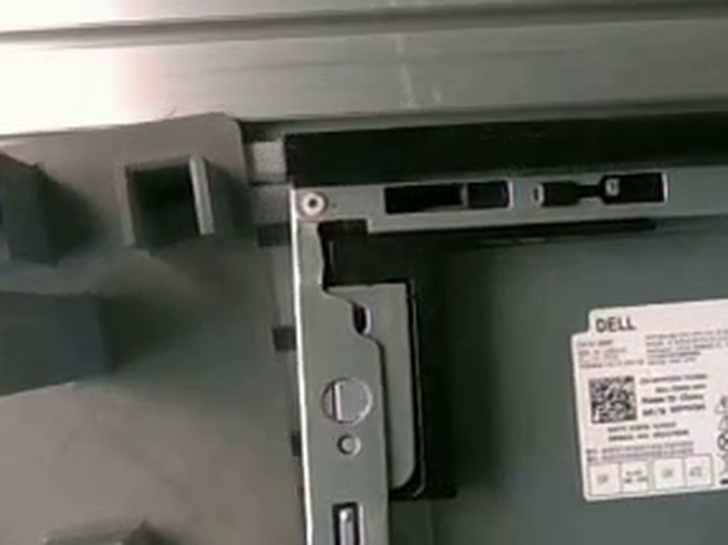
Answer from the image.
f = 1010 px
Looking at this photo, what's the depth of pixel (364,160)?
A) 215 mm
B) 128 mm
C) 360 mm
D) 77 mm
A)
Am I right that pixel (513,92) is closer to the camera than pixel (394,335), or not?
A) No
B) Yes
A)
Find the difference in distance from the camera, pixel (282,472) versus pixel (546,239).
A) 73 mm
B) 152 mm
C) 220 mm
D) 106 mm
B)
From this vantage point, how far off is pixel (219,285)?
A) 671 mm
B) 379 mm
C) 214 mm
B)
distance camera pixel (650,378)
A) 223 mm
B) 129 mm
A)
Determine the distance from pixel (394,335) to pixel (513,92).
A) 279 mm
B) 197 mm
B)
